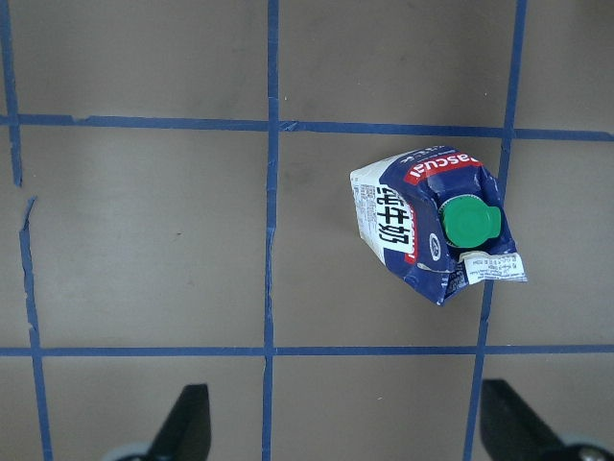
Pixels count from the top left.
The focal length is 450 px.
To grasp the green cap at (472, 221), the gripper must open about 3.4cm.
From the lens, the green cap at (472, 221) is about 26.6cm away.
